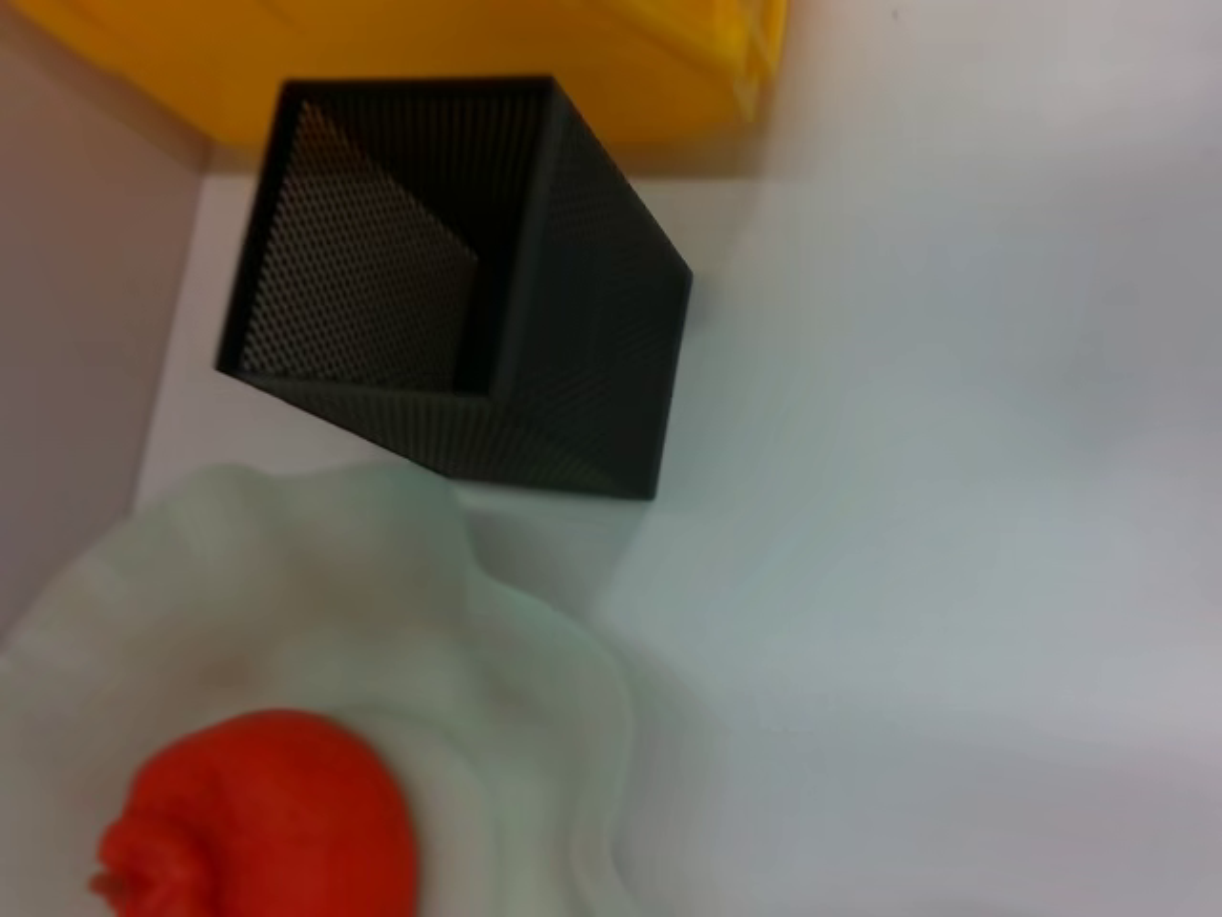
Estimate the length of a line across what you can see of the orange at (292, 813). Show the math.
Real size ≈ 7.5 cm
Opposite edges: (123, 813), (411, 813)
Size in pixels = 411 - 123 = 288 px
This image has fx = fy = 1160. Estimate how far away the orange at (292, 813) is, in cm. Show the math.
Distance = focal length * real size / size in pixels = 1160 * 7.5 / 288 = 30.2 cm
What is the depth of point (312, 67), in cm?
33.8
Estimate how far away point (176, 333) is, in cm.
41.4
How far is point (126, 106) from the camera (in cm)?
38.8
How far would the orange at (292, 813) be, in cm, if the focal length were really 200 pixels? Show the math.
Distance = focal length * real size / size in pixels = 200 * 7.5 / 288 = 5.2 cm
